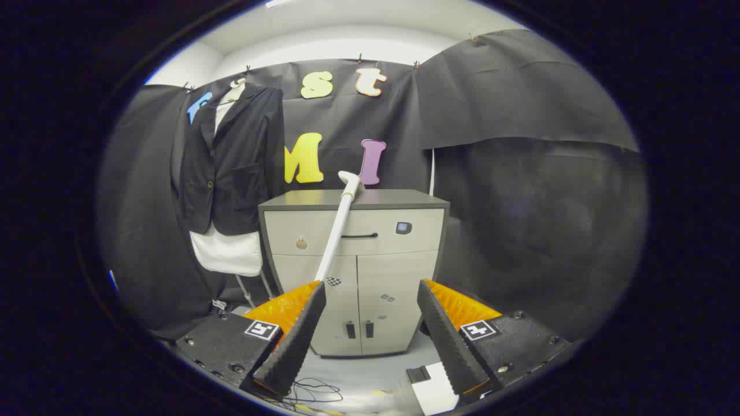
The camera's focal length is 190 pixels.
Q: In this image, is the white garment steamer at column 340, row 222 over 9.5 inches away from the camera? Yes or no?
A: yes
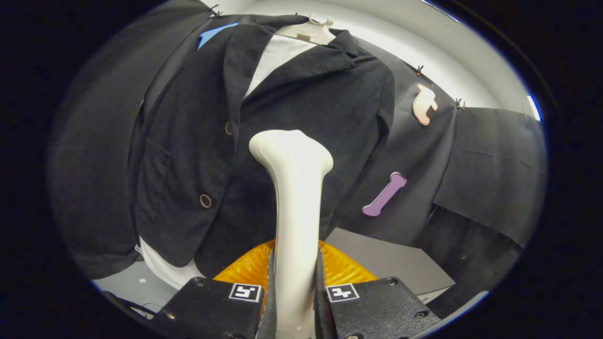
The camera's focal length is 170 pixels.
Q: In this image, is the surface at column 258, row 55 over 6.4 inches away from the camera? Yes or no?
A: yes
